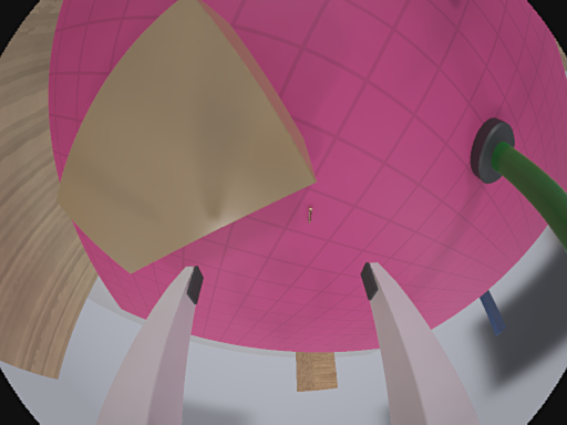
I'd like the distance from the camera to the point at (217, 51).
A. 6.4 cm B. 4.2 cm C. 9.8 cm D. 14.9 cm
A
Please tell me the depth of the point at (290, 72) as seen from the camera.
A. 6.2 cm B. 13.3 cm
B
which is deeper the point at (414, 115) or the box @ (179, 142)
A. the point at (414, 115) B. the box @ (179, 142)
A
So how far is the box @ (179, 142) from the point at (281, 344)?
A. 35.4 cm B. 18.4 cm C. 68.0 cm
C
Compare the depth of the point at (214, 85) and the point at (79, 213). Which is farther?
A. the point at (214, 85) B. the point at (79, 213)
B
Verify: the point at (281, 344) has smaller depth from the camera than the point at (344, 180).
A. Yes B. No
B
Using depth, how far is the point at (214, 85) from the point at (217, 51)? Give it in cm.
1.6 cm.
